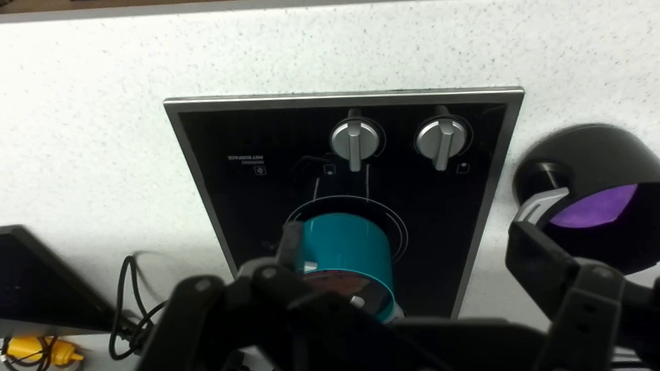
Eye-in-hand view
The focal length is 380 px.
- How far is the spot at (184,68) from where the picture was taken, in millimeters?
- Around 319 mm.
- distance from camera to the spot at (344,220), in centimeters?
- About 38.8 cm from the camera.
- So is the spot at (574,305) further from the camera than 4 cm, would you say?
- Yes.
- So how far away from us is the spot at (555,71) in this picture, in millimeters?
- About 291 mm.
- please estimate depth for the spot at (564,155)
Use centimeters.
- Depth: 31.0 cm.
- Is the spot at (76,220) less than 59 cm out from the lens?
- Yes.
